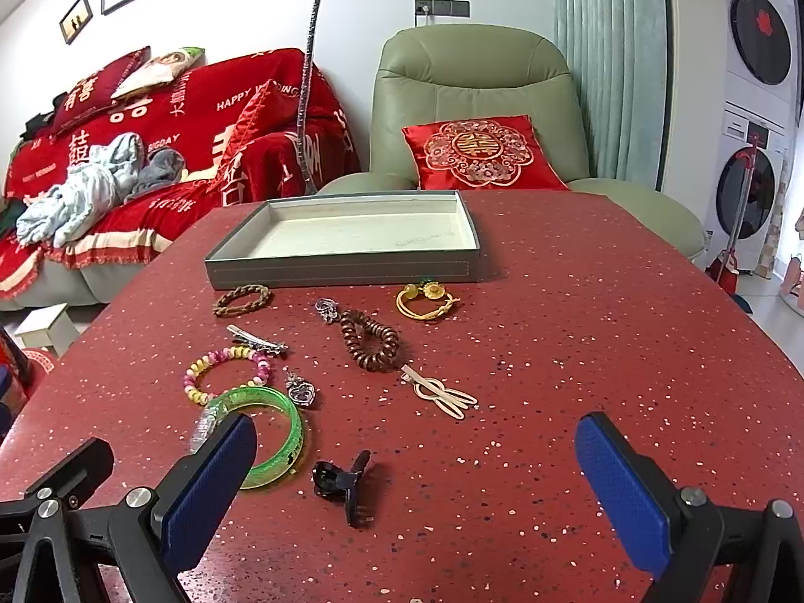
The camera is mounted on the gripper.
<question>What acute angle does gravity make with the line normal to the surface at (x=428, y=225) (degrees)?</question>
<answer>1</answer>
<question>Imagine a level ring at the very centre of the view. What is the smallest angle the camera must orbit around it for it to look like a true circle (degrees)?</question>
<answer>58</answer>
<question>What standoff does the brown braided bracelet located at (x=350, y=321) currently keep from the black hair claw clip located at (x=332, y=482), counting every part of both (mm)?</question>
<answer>81</answer>
